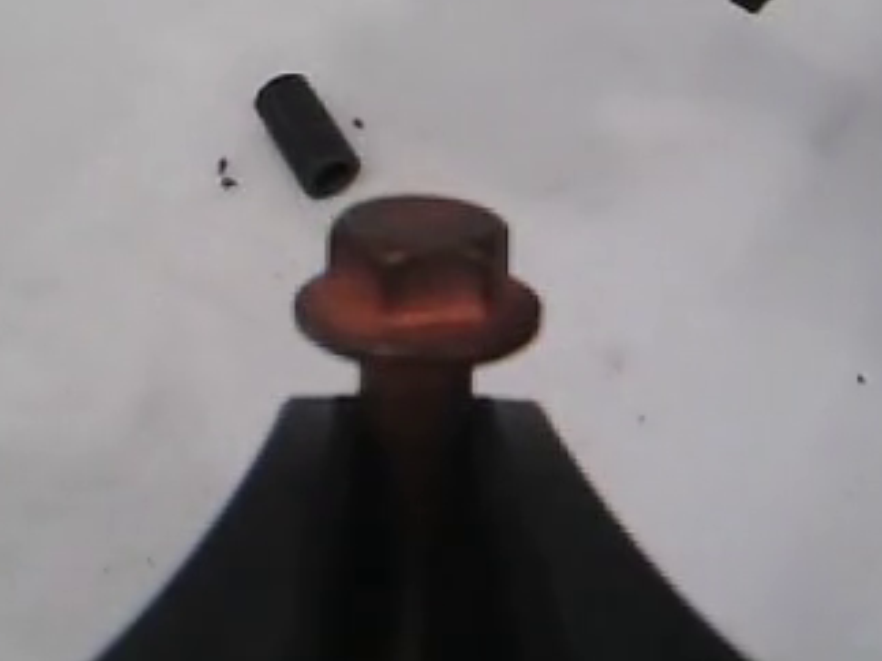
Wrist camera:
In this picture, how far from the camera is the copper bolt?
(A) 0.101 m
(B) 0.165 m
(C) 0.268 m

A

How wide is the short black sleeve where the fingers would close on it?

0.018 m

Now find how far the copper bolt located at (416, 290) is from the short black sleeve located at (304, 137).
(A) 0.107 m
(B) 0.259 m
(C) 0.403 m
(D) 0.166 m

B

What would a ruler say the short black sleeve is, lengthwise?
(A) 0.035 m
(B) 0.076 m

A

